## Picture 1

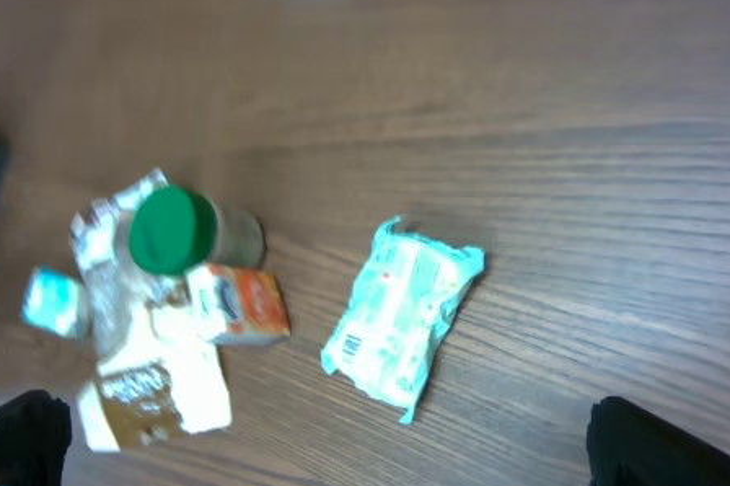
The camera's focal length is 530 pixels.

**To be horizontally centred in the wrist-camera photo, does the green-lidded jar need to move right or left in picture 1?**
right

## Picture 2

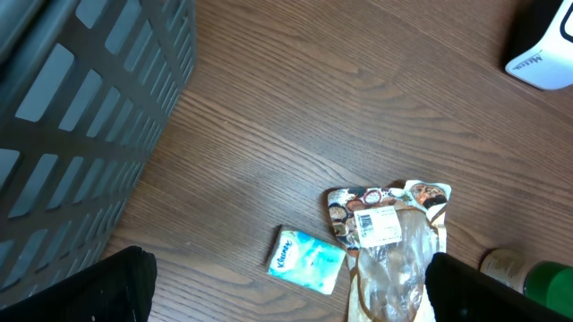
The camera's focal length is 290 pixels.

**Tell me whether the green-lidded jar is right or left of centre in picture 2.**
right

